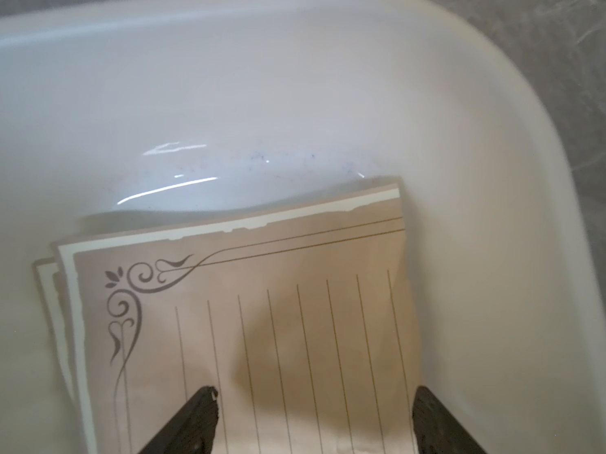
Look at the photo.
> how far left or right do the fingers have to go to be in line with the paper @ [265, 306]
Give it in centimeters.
Left: 2 centimeters.
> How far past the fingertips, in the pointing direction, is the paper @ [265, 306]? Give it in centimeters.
3 centimeters.
